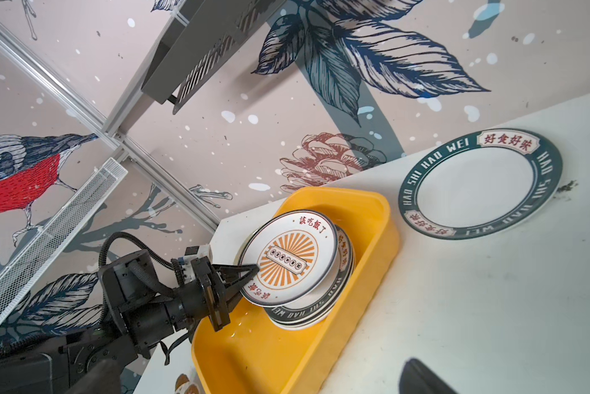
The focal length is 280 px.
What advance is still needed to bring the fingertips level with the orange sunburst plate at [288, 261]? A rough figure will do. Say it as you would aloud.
three hundred nineteen millimetres
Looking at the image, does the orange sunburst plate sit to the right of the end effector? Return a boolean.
true
